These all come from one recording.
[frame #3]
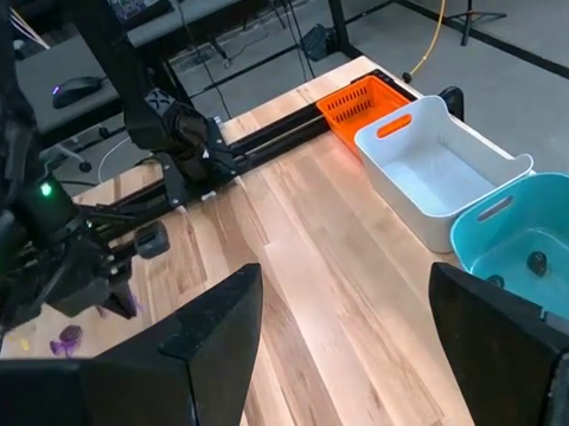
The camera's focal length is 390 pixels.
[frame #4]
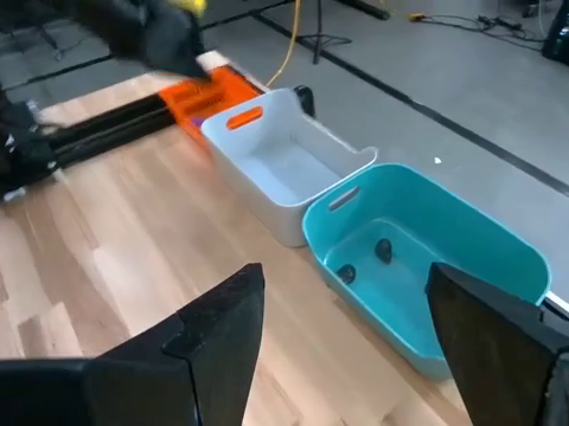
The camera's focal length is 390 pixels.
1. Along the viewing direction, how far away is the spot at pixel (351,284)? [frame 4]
About 41 cm.
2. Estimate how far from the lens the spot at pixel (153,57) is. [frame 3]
About 91 cm.
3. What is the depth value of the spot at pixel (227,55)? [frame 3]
About 313 cm.
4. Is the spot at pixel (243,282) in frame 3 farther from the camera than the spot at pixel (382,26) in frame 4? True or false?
False.
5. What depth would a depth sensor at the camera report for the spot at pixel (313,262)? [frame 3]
About 50 cm.
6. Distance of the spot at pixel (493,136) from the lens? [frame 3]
About 168 cm.
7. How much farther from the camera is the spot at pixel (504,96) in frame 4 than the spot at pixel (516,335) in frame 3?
205 cm.
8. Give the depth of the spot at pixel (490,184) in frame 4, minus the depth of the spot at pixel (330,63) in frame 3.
-92 cm.
